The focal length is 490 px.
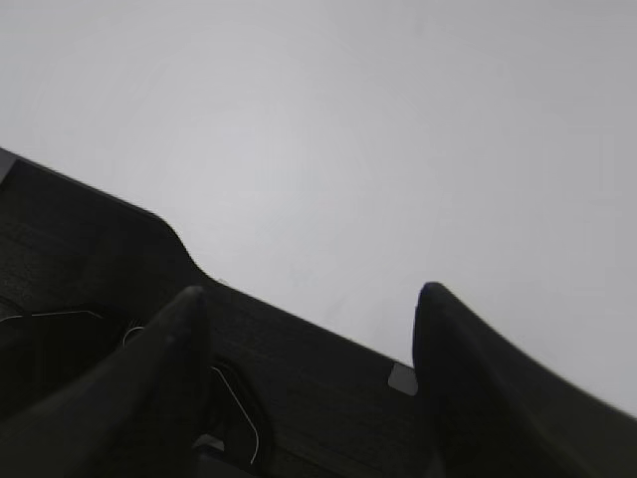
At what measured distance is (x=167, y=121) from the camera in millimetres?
341

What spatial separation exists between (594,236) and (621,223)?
0.071 feet

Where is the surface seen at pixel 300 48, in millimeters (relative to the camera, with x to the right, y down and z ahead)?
(-15, -127, 361)

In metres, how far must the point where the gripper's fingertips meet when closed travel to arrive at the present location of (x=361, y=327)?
0.189

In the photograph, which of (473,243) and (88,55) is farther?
(88,55)

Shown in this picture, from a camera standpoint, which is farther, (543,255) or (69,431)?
(543,255)

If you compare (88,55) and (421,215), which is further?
(88,55)

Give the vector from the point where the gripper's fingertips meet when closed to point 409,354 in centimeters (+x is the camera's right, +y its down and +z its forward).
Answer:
(5.6, 5.7, 18.0)

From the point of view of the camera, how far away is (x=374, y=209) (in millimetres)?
326

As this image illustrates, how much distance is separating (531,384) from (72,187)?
1113 mm

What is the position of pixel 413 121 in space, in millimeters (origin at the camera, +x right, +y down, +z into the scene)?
(66, -69, 345)

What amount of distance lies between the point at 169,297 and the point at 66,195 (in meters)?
0.314

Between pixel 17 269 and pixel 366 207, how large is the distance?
0.926 m

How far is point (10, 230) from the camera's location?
1009mm

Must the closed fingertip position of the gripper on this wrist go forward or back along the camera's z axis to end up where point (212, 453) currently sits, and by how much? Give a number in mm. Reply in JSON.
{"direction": "forward", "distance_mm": 139}

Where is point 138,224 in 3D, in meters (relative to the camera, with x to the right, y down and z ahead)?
(-0.378, 0.009, 1.019)

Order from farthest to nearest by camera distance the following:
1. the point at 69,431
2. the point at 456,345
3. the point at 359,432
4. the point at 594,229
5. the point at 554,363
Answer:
the point at 359,432
the point at 594,229
the point at 554,363
the point at 456,345
the point at 69,431

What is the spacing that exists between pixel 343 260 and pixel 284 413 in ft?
2.324

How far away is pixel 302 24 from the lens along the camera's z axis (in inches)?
14.42

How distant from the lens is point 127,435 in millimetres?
70

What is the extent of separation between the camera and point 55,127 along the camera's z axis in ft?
1.108

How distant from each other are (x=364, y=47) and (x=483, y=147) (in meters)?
0.114

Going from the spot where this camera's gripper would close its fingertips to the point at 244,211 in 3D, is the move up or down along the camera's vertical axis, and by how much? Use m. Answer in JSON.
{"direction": "up", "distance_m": 0.031}

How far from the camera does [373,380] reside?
0.949 m

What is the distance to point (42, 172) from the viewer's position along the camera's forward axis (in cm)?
104.4

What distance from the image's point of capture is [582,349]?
304 millimetres

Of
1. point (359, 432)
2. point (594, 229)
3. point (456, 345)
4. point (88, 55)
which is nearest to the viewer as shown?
point (456, 345)
